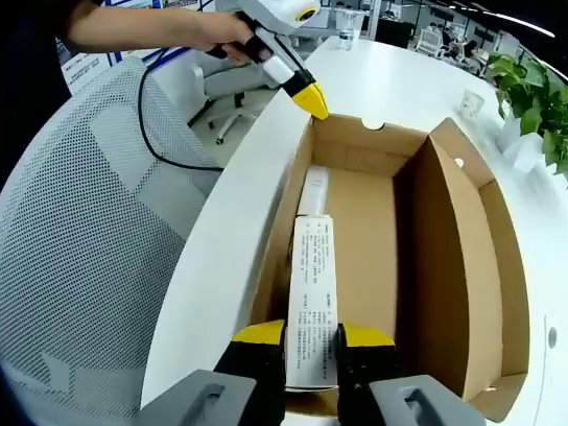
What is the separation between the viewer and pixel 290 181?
7.66 inches

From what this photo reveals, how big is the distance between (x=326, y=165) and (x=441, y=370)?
28.1cm

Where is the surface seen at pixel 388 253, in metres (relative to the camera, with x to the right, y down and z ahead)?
(0.118, 0.046, 0.228)

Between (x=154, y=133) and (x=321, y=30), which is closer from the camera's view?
(x=154, y=133)

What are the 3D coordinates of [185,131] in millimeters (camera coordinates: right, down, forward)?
(-142, -115, 276)

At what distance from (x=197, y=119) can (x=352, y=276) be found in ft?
7.11

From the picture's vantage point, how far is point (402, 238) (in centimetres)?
23.6

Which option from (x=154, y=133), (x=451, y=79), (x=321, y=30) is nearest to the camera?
(x=154, y=133)

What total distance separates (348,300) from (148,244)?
24.9 cm

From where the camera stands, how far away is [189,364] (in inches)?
6.78

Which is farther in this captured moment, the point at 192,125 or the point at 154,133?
the point at 192,125

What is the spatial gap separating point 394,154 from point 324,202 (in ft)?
0.40

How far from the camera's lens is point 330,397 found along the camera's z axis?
139 mm

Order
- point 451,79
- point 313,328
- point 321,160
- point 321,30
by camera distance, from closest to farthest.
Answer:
1. point 313,328
2. point 321,160
3. point 451,79
4. point 321,30

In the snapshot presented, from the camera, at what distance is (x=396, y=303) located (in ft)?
0.64

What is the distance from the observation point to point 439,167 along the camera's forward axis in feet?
0.63

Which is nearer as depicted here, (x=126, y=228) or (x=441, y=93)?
(x=126, y=228)

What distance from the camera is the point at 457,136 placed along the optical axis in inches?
8.28

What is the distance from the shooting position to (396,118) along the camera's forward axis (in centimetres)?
40.0

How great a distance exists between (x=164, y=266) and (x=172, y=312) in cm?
8.3

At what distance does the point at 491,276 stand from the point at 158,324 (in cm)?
38.3

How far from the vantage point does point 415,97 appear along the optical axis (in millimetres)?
482

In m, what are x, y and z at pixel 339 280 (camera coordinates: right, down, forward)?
(0.057, 0.070, 0.215)
